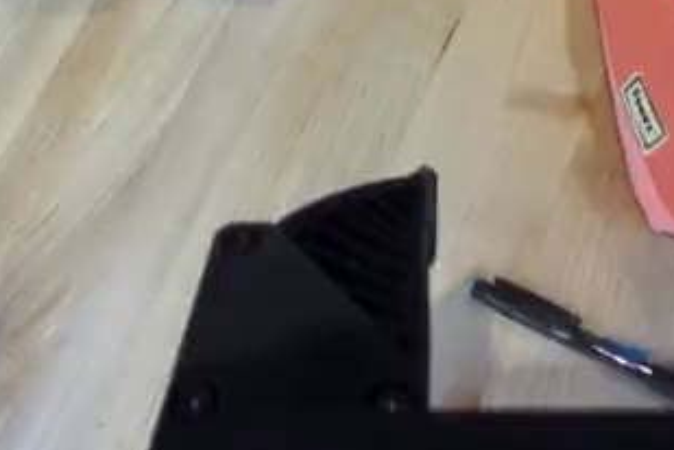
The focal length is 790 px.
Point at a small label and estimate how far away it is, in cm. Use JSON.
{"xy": [648, 127], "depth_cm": 38.4}
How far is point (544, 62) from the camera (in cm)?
44.7
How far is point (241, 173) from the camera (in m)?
0.448
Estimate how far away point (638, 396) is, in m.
0.376
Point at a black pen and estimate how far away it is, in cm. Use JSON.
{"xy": [513, 300], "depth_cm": 39.3}
